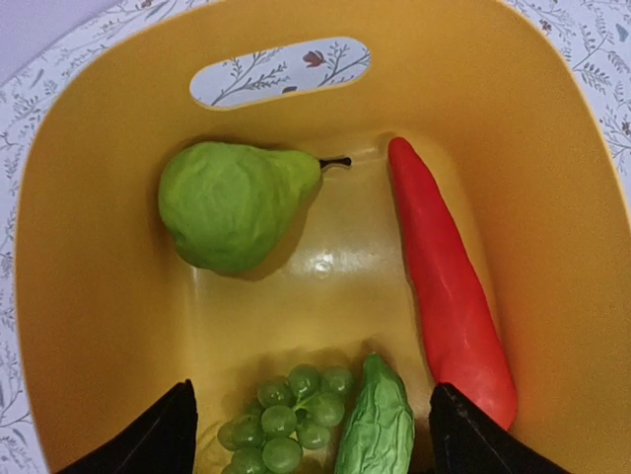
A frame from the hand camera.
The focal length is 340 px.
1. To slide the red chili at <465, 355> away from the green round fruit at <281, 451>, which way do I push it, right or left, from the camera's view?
right
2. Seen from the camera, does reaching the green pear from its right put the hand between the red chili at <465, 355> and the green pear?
yes
